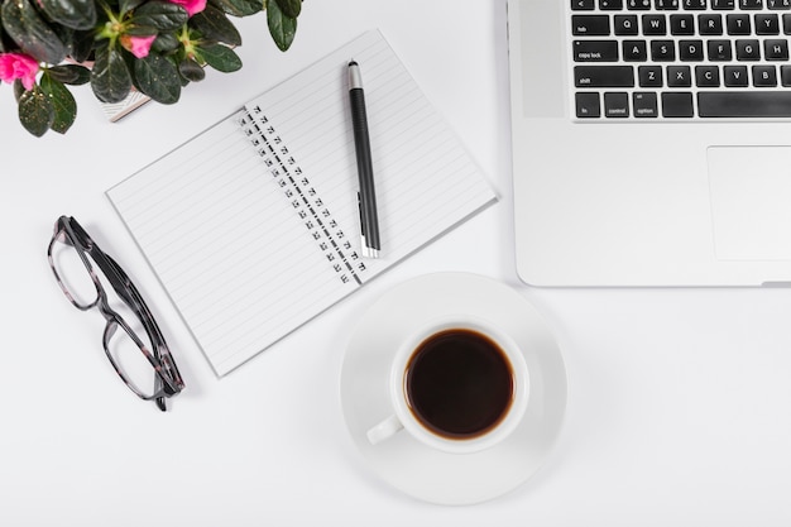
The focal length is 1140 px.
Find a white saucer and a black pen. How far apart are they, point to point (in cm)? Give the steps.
White saucer: at (417, 455), depth ≈ 76.5 cm
Black pen: at (364, 163), depth ≈ 79.1 cm
Gap in the image plane ≈ 20.2 cm
Depth gap = 79.1 − 76.5 = 2.6 cm
Straight-line distance = √(gap in the image plane² + depth gap²) = √(20.2² + 2.6²) = 20.4 cm
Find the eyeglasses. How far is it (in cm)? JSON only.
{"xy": [118, 312], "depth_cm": 79.9}
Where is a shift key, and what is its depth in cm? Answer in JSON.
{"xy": [603, 76], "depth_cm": 79.6}
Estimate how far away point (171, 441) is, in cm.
77.9
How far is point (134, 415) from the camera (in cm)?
78.1
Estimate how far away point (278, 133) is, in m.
0.811
